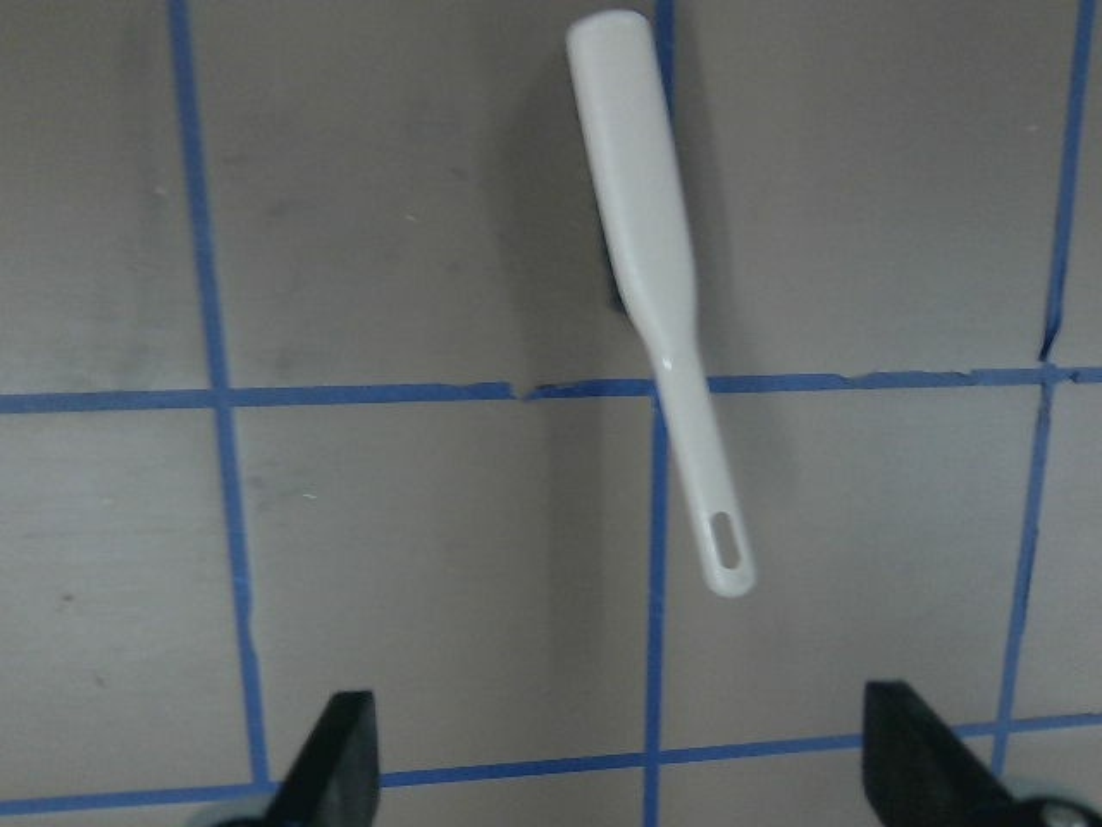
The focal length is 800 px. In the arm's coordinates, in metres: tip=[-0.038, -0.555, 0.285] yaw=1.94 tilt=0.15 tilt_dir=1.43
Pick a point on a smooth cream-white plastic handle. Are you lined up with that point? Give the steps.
Smooth cream-white plastic handle: pixel (610, 43)
Where the gripper would land: (513, 431)
Error right in the picture ≈ 0.046 m
Error up in the picture ≈ 0.187 m
Picture right, in the arm's axes = (cos(yaw), sin(yaw)) = (cos(1.94), sin(1.94)) = (-0.361, 0.933)
Picture up, in the arm's axes = (-sin(yaw), cos(yaw)) = (-0.933, -0.361)
Move = error right × picture right + error up × picture up = 0.046 × (-0.361, 0.933) + 0.187 × (-0.933, -0.361) = (-0.191, -0.025) m
New position = tip + move = (-0.038, -0.555) + (-0.191, -0.025) = (-0.229, -0.580) m
Distance to move = √((-0.191)² + (-0.025)²) = 0.193 m
Lined up (within 0.02 m)? 0.193 ≥ 0.02, so no
